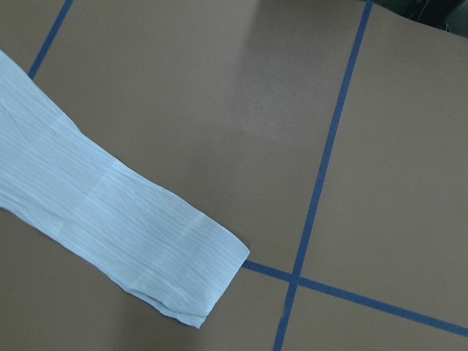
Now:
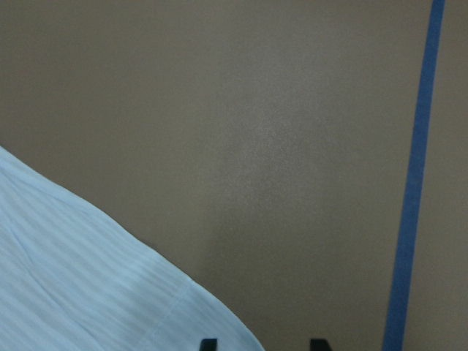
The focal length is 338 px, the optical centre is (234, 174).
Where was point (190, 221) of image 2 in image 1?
[216, 199]
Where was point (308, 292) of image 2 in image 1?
[268, 228]
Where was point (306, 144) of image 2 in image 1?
[270, 159]
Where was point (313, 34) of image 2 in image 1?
[276, 94]
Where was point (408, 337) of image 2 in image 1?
[310, 245]
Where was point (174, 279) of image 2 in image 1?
[211, 224]
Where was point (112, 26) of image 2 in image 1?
[169, 95]
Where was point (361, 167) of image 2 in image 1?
[296, 170]
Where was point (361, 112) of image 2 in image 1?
[299, 141]
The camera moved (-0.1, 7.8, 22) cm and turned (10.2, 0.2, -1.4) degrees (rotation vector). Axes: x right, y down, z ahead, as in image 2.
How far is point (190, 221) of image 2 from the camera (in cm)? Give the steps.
Match in image 1: (216, 199)
Lens distortion: small
With the camera's turn undone = (216, 199) rotated by (-10.2, -0.2, 1.4) degrees = (213, 260)
Parallax in y = 260 − 221 = 39 px
Pixels from centre = 260 − 174 = 86 px
Depth = (focal length × move down − pixels from centre × move ahead) ÷ parallax = (338 × 7.8 − 86 × 22) ÷ 39 = (2636.4 − 1892) ÷ 39 = 744.4 ÷ 39 = 19.1 cm
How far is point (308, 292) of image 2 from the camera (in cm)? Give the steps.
Match in image 1: (268, 228)
Lens distortion: small
With the camera's turn undone = (268, 228) rotated by (-10.2, -0.2, 1.4) degrees = (266, 293)
Parallax in x = 266 − 308 = -42 px
Pixels from centre = 266 − 234 = 32 px
Depth = (focal length × move right − pixels from centre × move ahead) ÷ parallax = (338 × (-0.1) − 32 × 22) ÷ (-42) = (-33.8 − 704) ÷ (-42) = -737.8 ÷ (-42) = 17.6 cm
